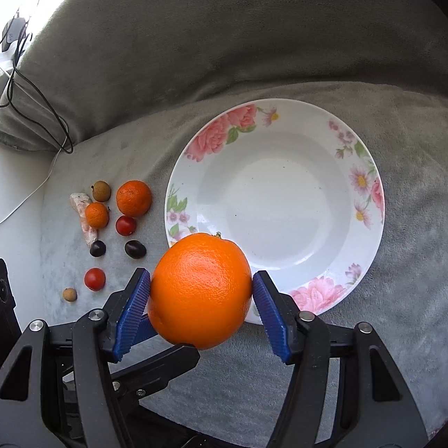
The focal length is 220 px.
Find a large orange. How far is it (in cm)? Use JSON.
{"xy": [200, 293], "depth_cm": 10.0}
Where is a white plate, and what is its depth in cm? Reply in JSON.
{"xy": [277, 176], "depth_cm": 17.1}
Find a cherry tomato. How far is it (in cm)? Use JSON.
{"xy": [94, 279], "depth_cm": 26.1}
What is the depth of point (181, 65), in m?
0.191
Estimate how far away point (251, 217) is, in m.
0.180
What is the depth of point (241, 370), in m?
0.164
